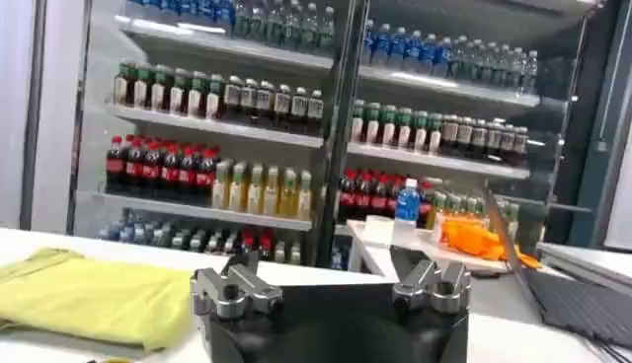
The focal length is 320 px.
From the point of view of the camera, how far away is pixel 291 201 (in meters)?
1.385

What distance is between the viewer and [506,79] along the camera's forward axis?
1515mm

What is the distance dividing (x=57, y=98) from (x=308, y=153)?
1463 millimetres

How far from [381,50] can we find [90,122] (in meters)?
1.227

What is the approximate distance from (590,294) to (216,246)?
4.008 feet

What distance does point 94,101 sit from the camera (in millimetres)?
1214

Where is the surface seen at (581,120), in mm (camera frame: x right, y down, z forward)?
(1754, -439, 2122)

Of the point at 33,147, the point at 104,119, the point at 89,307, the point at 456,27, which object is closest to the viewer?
the point at 89,307

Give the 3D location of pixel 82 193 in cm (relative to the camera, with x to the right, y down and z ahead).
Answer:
(-90.9, 2.8, 122.7)

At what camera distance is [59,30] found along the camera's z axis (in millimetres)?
1778

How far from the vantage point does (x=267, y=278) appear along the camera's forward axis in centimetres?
58.4

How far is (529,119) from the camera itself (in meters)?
1.594

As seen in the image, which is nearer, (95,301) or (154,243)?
(95,301)

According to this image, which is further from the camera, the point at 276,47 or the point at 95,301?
the point at 276,47

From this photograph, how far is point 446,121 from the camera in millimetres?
1492

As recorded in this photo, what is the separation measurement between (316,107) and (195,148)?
560mm

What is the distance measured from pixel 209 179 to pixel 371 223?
2.259ft

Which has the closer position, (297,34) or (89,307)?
(89,307)

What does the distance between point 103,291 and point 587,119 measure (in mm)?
2733

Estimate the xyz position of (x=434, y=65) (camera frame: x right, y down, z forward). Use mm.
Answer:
(531, -555, 1471)

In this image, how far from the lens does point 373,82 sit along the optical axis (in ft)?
4.941

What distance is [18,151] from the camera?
5.911ft

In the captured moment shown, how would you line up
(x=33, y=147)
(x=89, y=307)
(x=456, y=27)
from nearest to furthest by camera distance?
(x=89, y=307), (x=456, y=27), (x=33, y=147)
